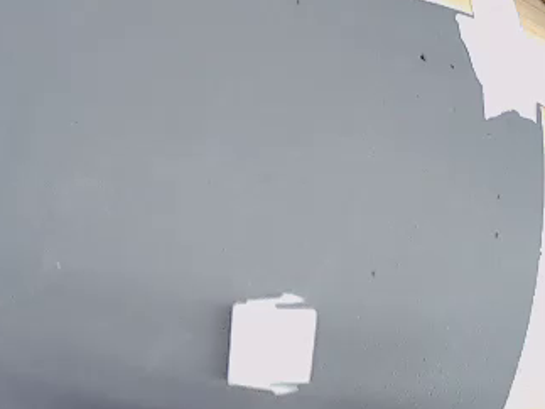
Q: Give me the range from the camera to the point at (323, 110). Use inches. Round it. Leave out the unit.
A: 6
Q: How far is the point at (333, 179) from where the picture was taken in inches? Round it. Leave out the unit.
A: 6
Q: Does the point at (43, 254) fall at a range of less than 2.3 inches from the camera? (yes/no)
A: No.
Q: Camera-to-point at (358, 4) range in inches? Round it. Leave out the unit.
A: 6
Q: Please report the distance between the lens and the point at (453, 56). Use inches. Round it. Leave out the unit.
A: 6
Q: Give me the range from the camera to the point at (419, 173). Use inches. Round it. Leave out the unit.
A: 6
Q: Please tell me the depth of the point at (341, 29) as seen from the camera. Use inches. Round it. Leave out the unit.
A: 6
